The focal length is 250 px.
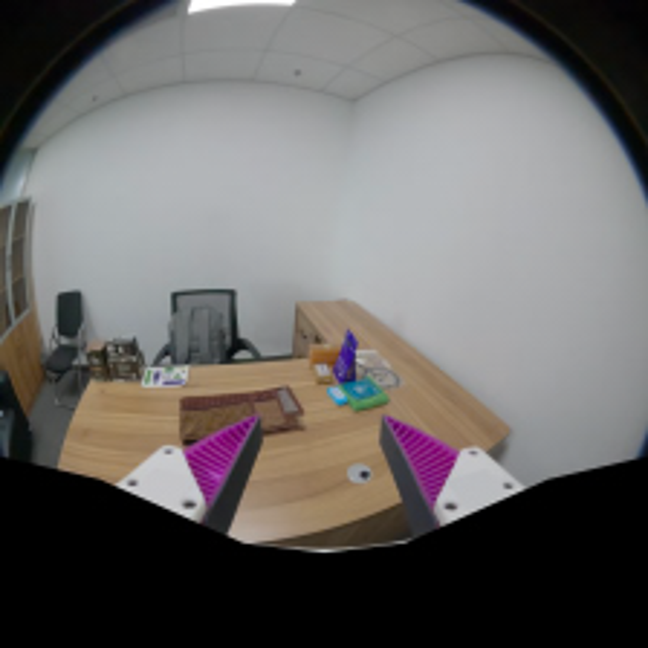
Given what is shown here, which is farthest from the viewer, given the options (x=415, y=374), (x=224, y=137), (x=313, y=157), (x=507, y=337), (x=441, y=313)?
(x=313, y=157)

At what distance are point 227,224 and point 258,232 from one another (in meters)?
0.27

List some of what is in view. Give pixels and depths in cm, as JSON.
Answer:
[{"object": "long wooden table", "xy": [175, 435], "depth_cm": 58.5}, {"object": "black office chair", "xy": [235, 319], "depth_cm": 146.5}, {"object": "purple bottle", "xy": [351, 357], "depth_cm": 91.0}]

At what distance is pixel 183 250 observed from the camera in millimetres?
1674

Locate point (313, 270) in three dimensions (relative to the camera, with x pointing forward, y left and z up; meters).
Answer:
(2.189, 0.093, 0.461)

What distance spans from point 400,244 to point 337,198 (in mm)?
903

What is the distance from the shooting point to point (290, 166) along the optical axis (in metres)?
1.76

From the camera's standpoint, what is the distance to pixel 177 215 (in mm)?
1551

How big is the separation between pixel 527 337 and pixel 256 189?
1.99m

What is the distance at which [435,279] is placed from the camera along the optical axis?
4.060ft

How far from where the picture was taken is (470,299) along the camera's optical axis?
1.04 meters

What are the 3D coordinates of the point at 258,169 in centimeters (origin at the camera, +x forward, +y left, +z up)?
(166.9, 51.3, 120.3)

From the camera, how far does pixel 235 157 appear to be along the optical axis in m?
1.55

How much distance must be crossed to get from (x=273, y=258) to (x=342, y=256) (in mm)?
588

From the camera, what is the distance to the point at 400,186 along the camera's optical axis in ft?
4.53

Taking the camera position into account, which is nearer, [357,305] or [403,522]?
[403,522]

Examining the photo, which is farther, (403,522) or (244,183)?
(244,183)

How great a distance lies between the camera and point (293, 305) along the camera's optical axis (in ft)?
7.31
